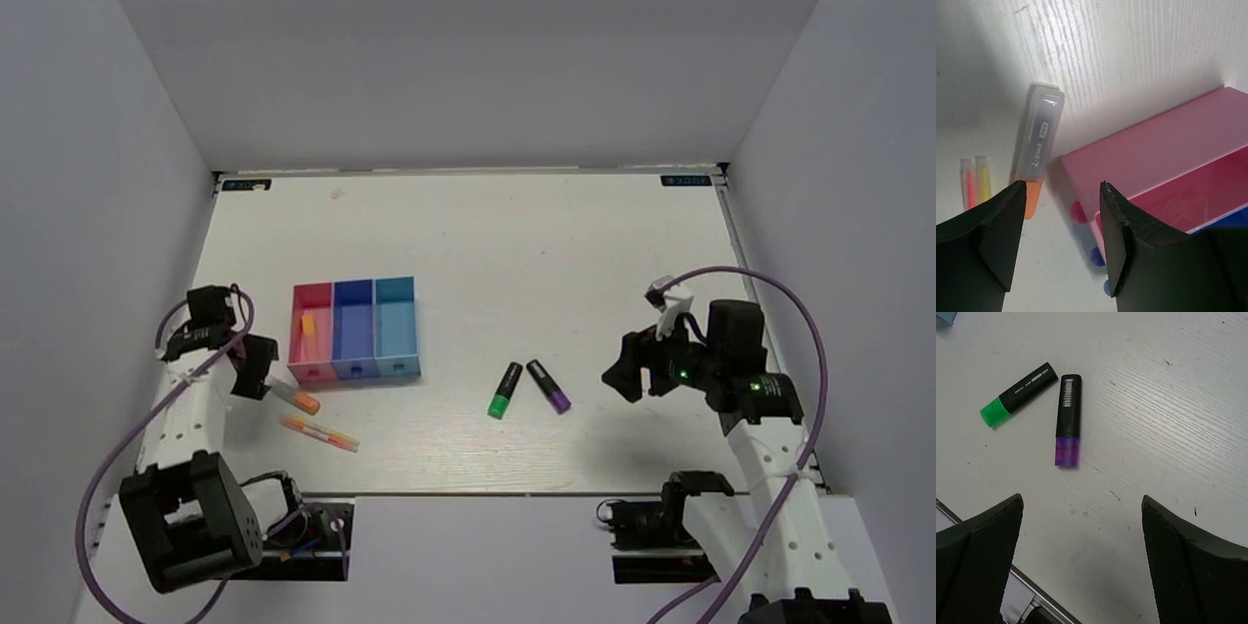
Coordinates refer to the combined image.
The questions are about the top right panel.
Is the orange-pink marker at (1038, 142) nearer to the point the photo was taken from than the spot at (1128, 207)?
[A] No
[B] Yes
A
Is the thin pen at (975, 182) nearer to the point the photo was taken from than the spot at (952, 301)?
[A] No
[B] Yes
A
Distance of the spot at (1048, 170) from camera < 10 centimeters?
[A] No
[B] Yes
A
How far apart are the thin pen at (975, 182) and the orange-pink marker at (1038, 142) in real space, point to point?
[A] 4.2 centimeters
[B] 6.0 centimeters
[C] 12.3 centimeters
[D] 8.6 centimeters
B
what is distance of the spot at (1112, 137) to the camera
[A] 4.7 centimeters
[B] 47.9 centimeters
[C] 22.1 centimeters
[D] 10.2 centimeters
C
